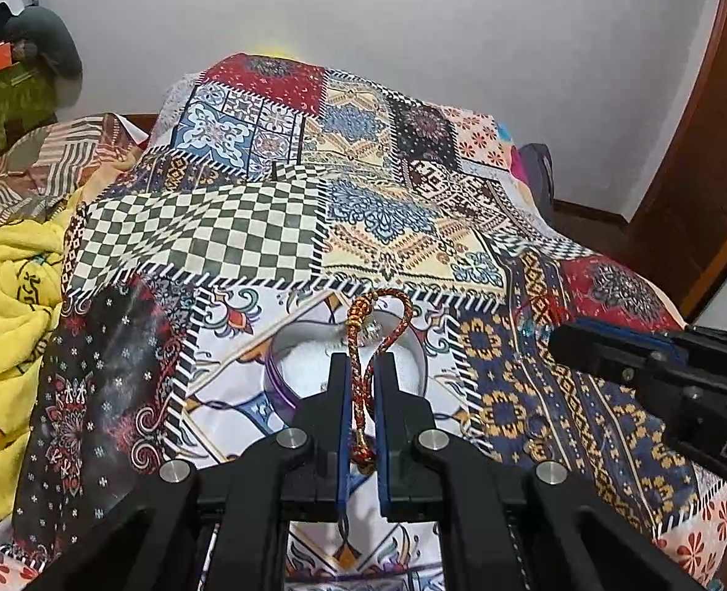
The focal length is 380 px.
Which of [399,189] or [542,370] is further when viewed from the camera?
[399,189]

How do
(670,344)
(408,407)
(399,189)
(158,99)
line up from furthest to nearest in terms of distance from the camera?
(158,99) > (399,189) > (670,344) > (408,407)

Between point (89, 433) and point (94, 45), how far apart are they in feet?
5.327

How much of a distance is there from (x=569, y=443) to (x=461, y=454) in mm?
225

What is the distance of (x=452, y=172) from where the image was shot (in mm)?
678

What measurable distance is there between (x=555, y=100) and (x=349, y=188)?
1562 mm

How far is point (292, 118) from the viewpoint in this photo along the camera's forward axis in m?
0.624

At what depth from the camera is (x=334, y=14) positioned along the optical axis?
111.5cm

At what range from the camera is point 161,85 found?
1.199 meters

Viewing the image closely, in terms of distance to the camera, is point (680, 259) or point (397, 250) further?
point (680, 259)

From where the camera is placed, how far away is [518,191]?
0.722 meters

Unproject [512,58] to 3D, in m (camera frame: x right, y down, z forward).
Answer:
(0.628, -0.981, 1.272)

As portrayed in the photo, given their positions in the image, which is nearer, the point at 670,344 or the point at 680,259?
the point at 670,344

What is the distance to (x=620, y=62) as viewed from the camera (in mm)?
1247

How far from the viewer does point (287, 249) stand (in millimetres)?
313

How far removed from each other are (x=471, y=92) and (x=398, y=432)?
5.379ft

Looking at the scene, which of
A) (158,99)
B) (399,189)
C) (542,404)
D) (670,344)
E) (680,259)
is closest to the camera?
(670,344)

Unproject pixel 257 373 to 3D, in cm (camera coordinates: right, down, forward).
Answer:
(-6.9, 5.1, 23.6)

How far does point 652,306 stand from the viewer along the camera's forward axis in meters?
0.349

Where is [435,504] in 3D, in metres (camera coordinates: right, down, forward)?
(0.014, 0.043, 0.068)

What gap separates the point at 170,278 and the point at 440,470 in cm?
25.6

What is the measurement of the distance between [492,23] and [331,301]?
149.1 centimetres

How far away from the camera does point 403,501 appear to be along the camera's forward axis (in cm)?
6.8
